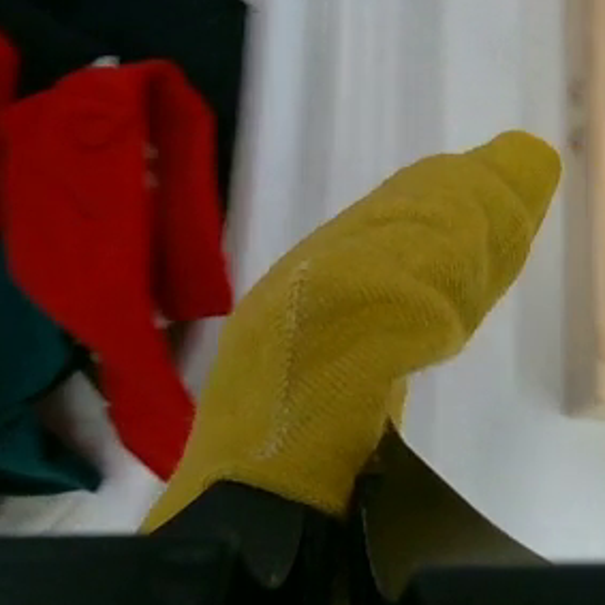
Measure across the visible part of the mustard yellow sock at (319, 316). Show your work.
Real span ≈ 2.1 cm
Edge pixels: (266, 277), (406, 380)
Span in pixels = √((406 - 266)² + (380 - 277)²) = 174 px
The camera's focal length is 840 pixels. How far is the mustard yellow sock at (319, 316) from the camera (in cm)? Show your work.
Depth = focal length × real span / span in pixels = 840 × 2.1 / 174 = 10.1 cm
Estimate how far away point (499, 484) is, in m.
0.327
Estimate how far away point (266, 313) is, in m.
0.099
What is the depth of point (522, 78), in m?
0.372
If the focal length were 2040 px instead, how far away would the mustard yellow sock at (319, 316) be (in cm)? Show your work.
Depth = focal length × real span / span in pixels = 2040 × 2.1 / 174 = 24.6 cm
